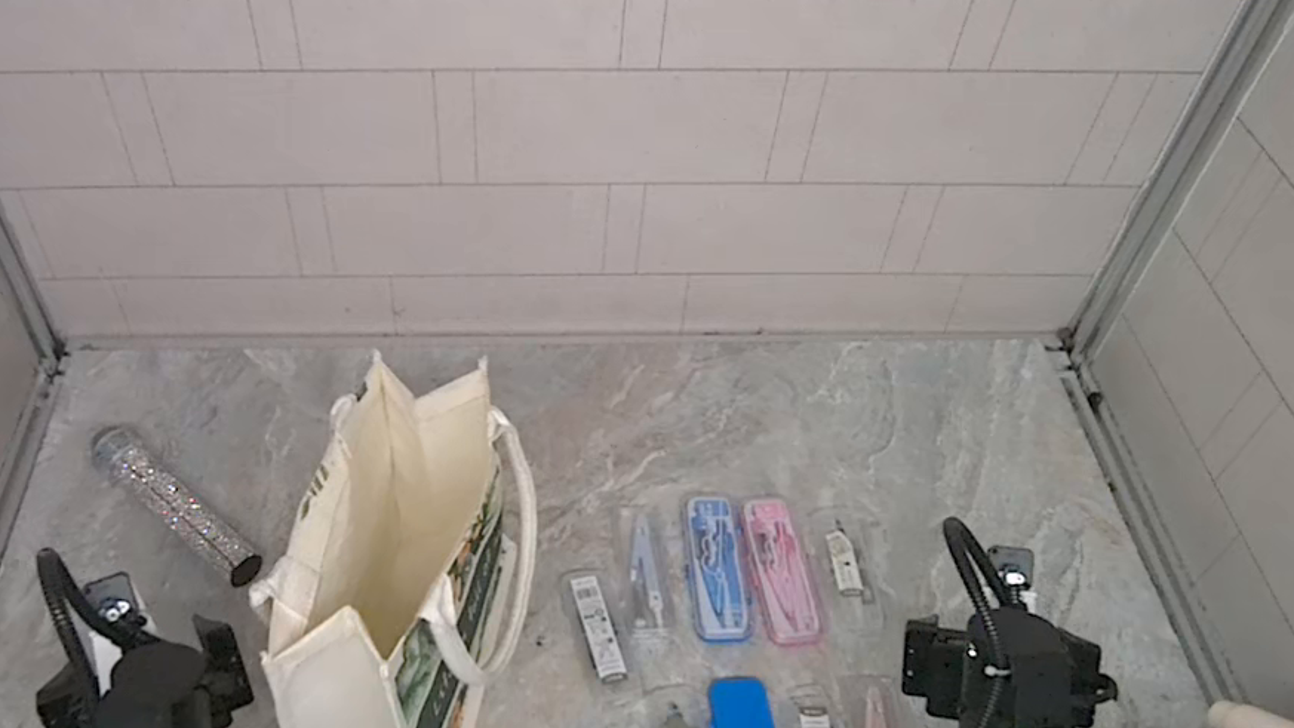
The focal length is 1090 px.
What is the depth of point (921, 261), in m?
1.173
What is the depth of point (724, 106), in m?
1.028
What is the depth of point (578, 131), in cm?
104.4
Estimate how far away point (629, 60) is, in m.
0.990
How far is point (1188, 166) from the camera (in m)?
1.045
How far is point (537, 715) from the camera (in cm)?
93.3
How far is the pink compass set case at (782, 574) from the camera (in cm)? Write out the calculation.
True size ≈ 14.6 cm
Endpoints: (765, 501), (798, 648)
Size in pixels = √((798 - 765)² + (648 - 501)²) = 151 px
Distance from the camera = focal length × true size / size in pixels = 1090 × 14.6 / 151 = 105.4 cm
